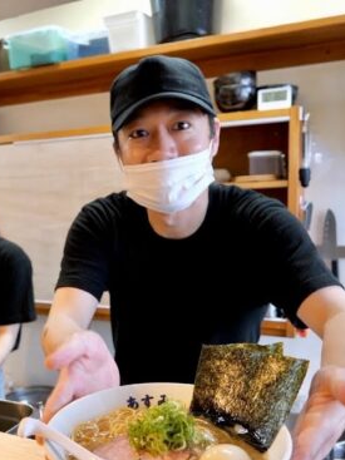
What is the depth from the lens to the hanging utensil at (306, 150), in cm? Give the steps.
Opposite edges: (305, 112), (305, 187)
Actual span parallel to the image plane ≈ 33.1 cm
Span in the image = 187 − 112 = 75 px
Focal length ≈ 500 px
Depth = focal length × actual span ÷ span in the image = 500 × 33.1 ÷ 75 = 220.7 cm
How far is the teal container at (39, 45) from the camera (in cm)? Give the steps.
Opposite edges: (6, 54), (75, 40)
Actual span parallel to the image plane ≈ 36.8 cm
Span in the image = √((75 − 6)² + (54 − 40)²) = 70 px
Depth = focal length × actual span ÷ span in the image = 500 × 36.8 ÷ 70 = 262.9 cm
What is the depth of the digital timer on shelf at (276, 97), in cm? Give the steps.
Opposite edges: (256, 98), (297, 95)
Actual span parallel to the image plane ≈ 17.6 cm
Span in the image = √((297 − 256)² + (98 − 95)²) = 41 px
Depth = focal length × actual span ÷ span in the image = 500 × 17.6 ÷ 41 = 214.6 cm
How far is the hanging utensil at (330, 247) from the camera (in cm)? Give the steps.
Opposite edges: (332, 210), (334, 276)
Actual span parallel to the image plane ≈ 30.5 cm
Span in the image = √((334 − 332)² + (276 − 210)²) = 66 px
Depth = focal length × actual span ÷ span in the image = 500 × 30.5 ÷ 66 = 231.1 cm
